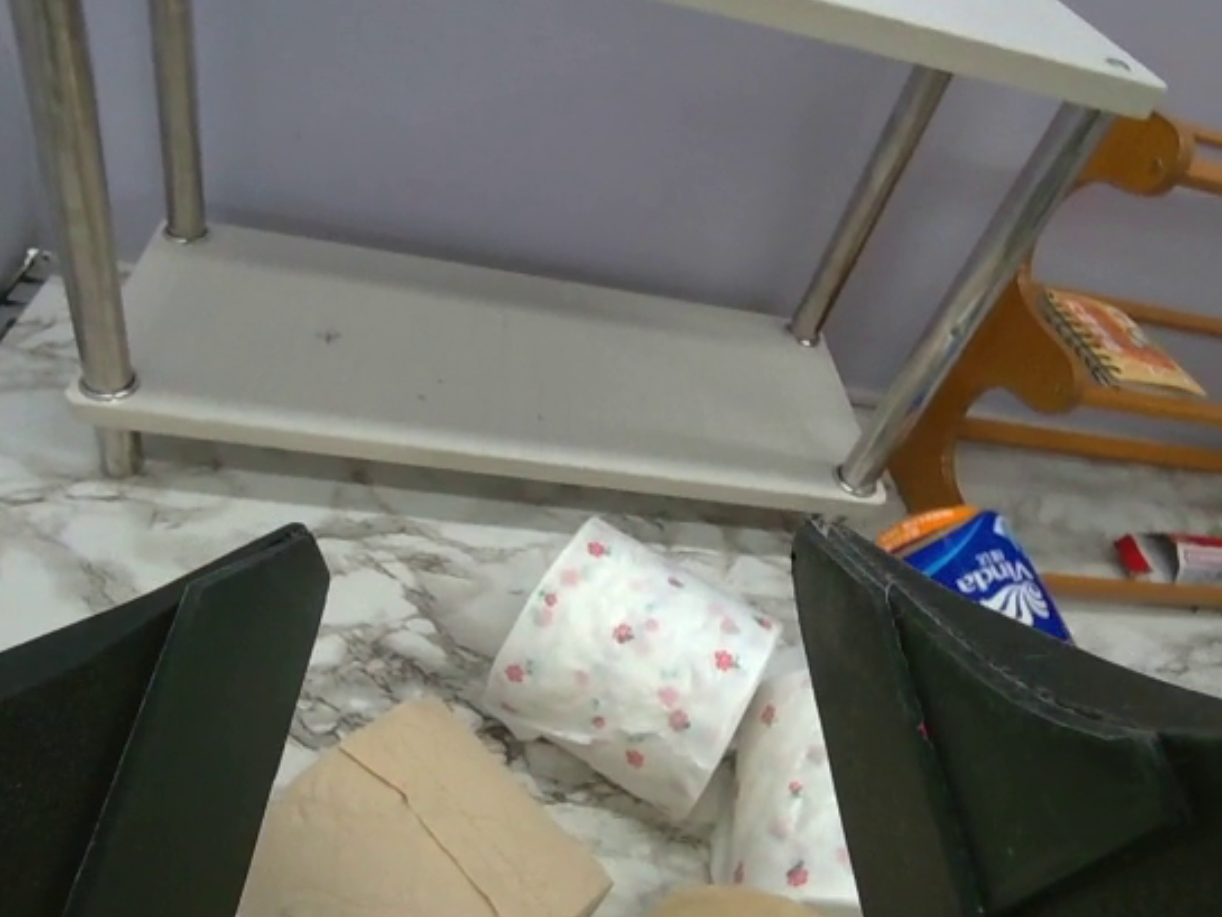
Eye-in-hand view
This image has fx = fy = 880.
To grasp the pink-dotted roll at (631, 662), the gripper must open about 112 millimetres.
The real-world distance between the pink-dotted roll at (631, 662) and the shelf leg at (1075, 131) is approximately 325 millimetres.
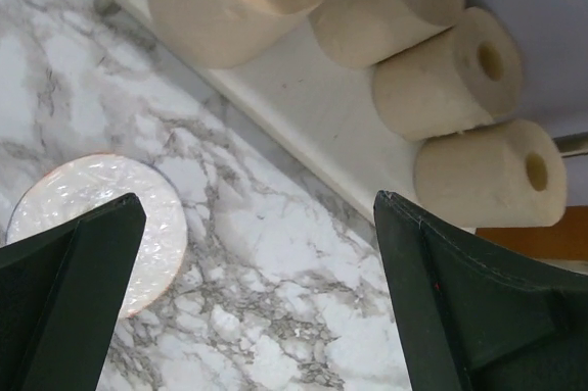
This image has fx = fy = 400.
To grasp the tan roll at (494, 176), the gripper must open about 103 millimetres.
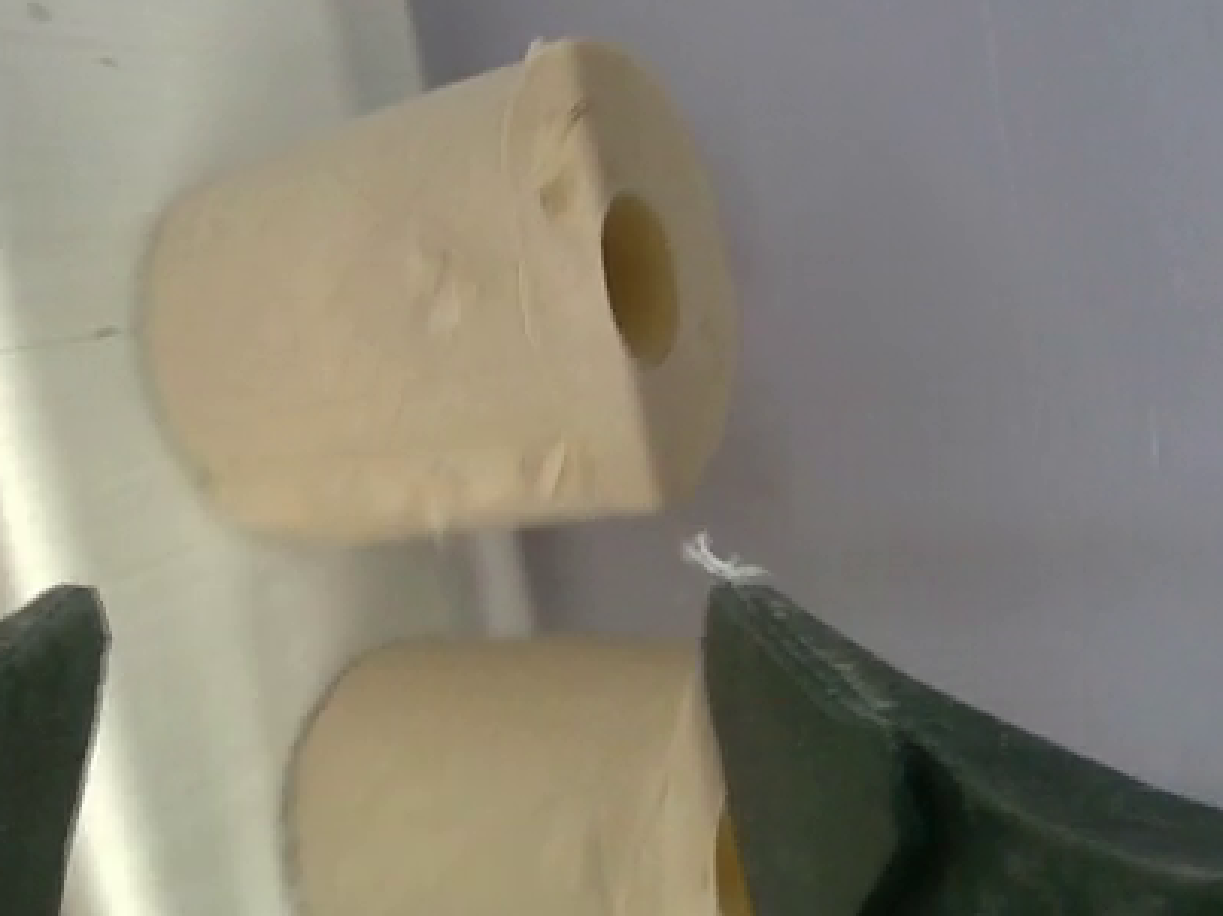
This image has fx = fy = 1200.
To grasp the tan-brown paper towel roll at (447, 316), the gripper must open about 97 millimetres.
